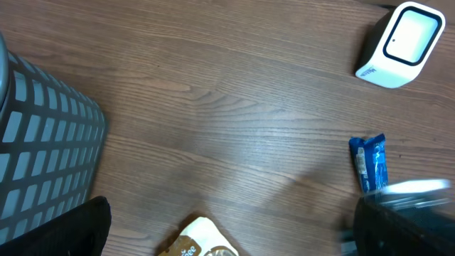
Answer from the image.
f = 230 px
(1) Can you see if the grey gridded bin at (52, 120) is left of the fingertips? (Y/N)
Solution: Y.
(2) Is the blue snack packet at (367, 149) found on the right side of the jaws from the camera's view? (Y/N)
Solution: Y.
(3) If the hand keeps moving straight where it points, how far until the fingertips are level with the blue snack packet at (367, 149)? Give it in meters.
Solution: The blue snack packet at (367, 149) is 0.289 meters ahead.
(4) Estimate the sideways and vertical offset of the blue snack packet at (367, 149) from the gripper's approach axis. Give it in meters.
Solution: To line the gripper up with the blue snack packet at (367, 149) in its own frame, it should move 0.253 meters right and 0.146 meters down.
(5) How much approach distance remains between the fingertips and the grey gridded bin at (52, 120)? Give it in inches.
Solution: 5.9 inches forward.
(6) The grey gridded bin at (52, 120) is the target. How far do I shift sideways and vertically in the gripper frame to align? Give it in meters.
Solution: The sideways and vertical offset from the gripper's axis to the grey gridded bin at (52, 120) is 0.186 meters left and 0.027 meters down.
